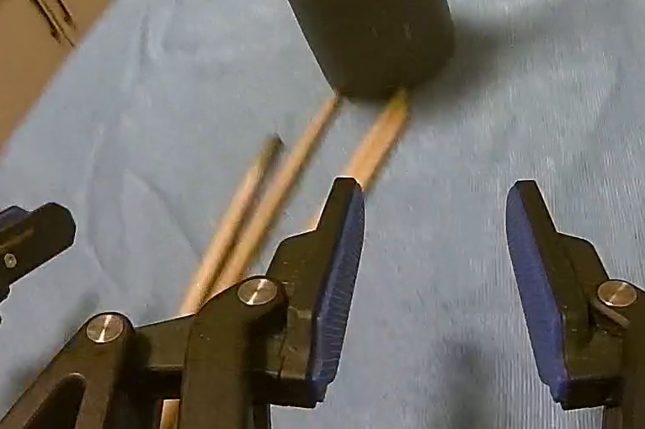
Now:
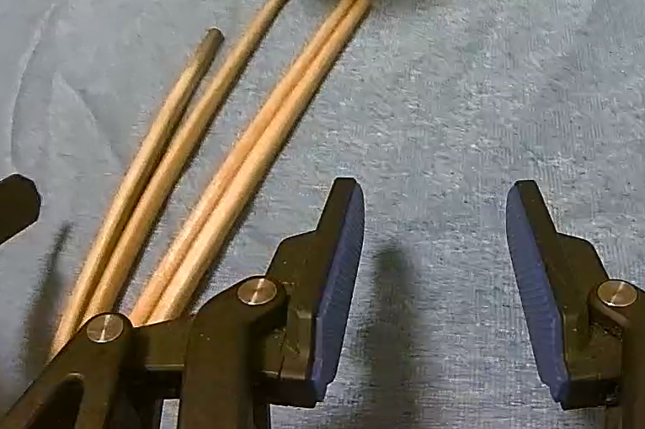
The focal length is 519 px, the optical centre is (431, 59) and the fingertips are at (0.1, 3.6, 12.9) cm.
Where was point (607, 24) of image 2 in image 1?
[614, 126]
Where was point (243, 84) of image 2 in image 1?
[301, 186]
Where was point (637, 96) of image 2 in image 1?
[637, 192]
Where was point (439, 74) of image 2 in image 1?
[470, 177]
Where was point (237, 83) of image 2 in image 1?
[296, 185]
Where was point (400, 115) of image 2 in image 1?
[438, 214]
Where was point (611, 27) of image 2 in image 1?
[617, 128]
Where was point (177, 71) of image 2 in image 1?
[241, 172]
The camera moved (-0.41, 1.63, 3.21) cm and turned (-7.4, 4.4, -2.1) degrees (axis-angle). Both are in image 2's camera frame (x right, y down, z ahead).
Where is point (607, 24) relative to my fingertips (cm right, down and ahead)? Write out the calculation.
In image 1: (614, 126)
Lens distortion: too large to triangulate
Estimated depth ≈ 18.1 cm
Right of the camera ≈ 6.4 cm
Down from the camera ≈ -1.3 cm
Offset = (right, down, depth) − fingertips = (6.4, -1.3, 18.1) − (0.1, 3.6, 12.9) = (6.3, -4.9, 5.2) cm
Would closing now pinch that exact spot? no
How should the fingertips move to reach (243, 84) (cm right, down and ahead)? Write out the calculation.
In image 1: (301, 186)
Lens distortion: too large to triangulate
Estimated depth ≈ 19.4 cm
Right of the camera ≈ -7.4 cm
Down from the camera ≈ 1.0 cm
Offset = (right, down, depth) − fingertips = (-7.4, 1.0, 19.4) − (0.1, 3.6, 12.9) = (-7.5, -2.6, 6.5) cm
Would closing now pinch that exact spot? no
